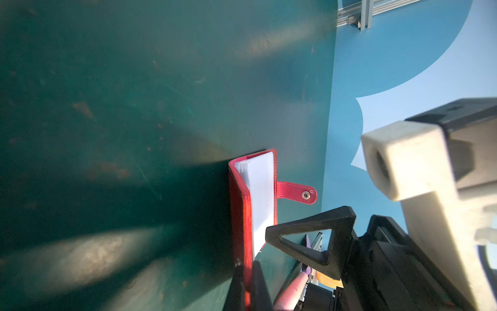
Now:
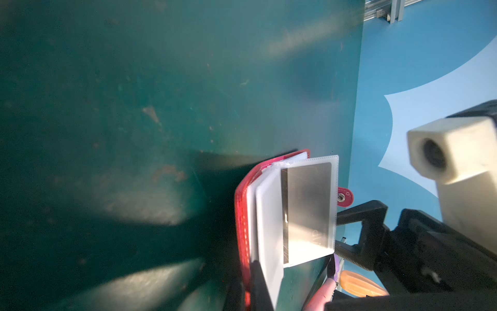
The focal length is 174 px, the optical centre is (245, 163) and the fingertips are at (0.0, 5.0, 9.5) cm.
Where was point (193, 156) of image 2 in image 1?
[139, 154]
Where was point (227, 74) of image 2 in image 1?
[180, 71]
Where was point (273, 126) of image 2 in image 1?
[236, 125]
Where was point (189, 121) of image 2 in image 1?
[132, 118]
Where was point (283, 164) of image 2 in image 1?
[244, 164]
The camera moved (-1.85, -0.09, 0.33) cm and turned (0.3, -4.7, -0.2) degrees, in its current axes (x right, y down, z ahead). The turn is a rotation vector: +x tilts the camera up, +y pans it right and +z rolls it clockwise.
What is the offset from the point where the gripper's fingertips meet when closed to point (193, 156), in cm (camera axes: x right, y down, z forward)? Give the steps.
Same point in image 1: (139, 154)
Lens distortion: small
With the camera's turn undone = (139, 154) rotated by (-0.3, 4.7, 0.2) degrees = (158, 155)
Shift in x = 158 - 193 = -35 px
Pixels from centre = 158 - 245 = -87 px
Depth = (focal length · move right - pixels from centre · move ahead) / shift = (174 · (-1.85) - (-87) · 0.33) / (-35) = (-321.9 - (-28.71)) / (-35) = -293.19 / (-35) = 8.4 cm
Right of the camera = (x - centre x) · depth / focal length = (193 - 245) · 8.4 / 174 = -2.5 cm
Down from the camera = (y - centre y) · depth / focal length = (156 - 163) · 8.4 / 174 = -0.3 cm
From the fingertips = (right, down, depth) - fingertips = (-2.5, -0.3, 8.4) - (0.0, 5.0, 9.5) = (-2.5, -5.3, -1.1) cm
Is that point where the fingertips would close? no
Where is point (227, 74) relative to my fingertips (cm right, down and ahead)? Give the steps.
Same point in image 1: (180, 71)
Lens distortion: small
With the camera's turn undone = (180, 71) rotated by (-0.3, 4.7, 0.2) degrees = (196, 74)
Shift in x = 196 - 227 = -31 px
Pixels from centre = 196 - 245 = -49 px
Depth = (focal length · move right - pixels from centre · move ahead) / shift = (174 · (-1.85) - (-49) · 0.33) / (-31) = (-321.9 - (-16.17)) / (-31) = -305.73 / (-31) = 9.9 cm
Right of the camera ≈ -1.0 cm
Down from the camera ≈ -4.8 cm
From the fingertips = (right, down, depth) - fingertips = (-1.0, -4.8, 9.9) - (0.0, 5.0, 9.5) = (-1.0, -9.8, 0.4) cm
Is that point where the fingertips would close? no
